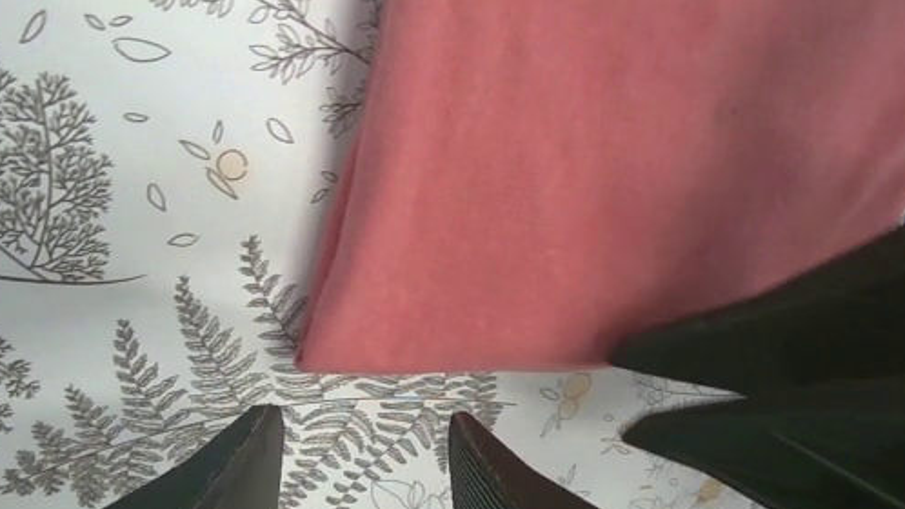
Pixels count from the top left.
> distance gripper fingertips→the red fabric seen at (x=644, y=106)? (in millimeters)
Roughly 130 millimeters.
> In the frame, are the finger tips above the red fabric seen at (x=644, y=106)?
No.
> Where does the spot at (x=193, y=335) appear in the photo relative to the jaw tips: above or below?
Above.
